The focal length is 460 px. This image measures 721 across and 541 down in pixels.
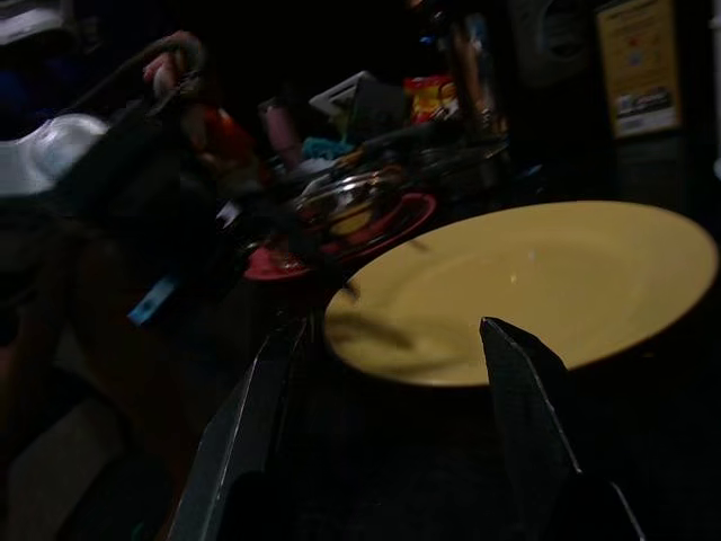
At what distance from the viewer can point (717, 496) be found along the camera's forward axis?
5.15 inches

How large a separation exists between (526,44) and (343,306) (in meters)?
0.367

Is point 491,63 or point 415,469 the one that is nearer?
point 415,469

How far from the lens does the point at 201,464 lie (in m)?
0.068

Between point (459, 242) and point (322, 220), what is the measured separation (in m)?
0.137

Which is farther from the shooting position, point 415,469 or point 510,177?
point 510,177

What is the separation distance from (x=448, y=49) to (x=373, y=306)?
1.147ft

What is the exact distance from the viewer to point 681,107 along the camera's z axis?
1.520 feet

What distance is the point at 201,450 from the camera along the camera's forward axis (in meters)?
0.070

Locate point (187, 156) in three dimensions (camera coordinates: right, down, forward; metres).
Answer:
(-0.077, -0.048, 0.203)

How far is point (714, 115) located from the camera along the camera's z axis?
47.4 centimetres

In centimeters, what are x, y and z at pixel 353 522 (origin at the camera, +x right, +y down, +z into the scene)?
(-0.2, 9.4, 16.4)

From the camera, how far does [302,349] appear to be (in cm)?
9.3

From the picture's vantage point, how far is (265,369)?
3.28 inches

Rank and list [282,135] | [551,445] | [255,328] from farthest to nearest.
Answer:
1. [282,135]
2. [255,328]
3. [551,445]

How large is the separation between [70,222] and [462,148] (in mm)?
479

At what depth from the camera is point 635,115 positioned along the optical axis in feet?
1.602

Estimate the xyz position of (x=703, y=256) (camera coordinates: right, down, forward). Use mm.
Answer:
(160, -3, 211)

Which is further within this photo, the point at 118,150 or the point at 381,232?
the point at 381,232

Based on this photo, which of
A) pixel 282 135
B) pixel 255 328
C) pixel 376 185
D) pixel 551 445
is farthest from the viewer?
pixel 282 135

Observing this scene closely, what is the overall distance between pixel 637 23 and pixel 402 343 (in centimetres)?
43.0

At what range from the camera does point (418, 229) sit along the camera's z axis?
1.403 feet

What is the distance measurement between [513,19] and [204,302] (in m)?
0.442
